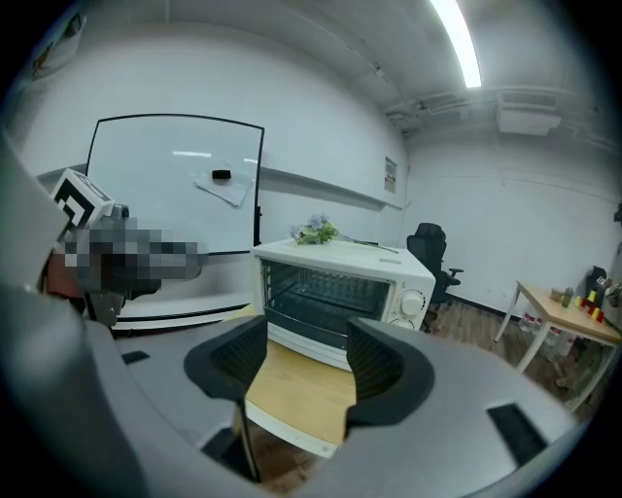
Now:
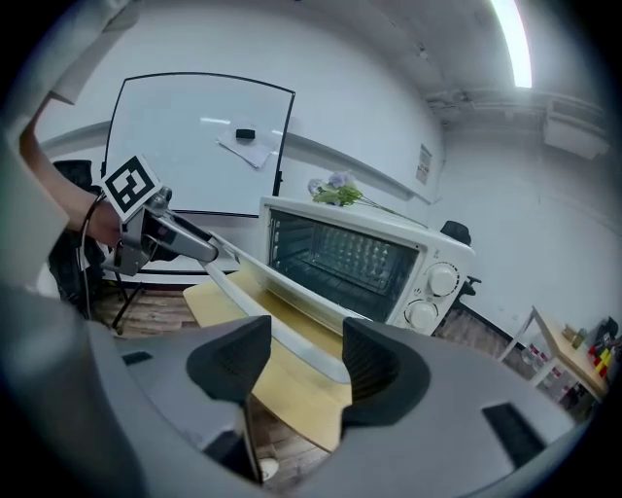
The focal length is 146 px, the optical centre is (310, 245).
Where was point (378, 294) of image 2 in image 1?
[366, 312]
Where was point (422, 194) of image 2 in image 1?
[392, 202]
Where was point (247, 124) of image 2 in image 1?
[222, 165]
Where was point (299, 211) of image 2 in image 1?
[288, 261]
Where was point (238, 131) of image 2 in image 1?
[214, 172]
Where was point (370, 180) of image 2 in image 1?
[343, 199]
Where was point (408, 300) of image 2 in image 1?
[388, 320]
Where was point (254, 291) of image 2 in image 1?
hidden
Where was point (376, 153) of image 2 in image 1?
[345, 173]
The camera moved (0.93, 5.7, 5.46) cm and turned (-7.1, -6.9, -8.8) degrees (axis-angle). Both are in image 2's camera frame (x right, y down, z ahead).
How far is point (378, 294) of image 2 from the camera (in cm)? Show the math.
Same point in image 1: (366, 312)
Lens distortion: small
Corrected for the turn = (366, 312) rotated by (7.1, 6.9, 8.8) degrees = (374, 303)
Shift in y = 303 − 294 = 9 px, too small to triangulate
Depth by eye ≈ 43.1 cm
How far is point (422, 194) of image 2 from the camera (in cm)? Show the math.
Same point in image 1: (392, 202)
Lens distortion: too large to triangulate
Depth by eye ≈ 198.0 cm
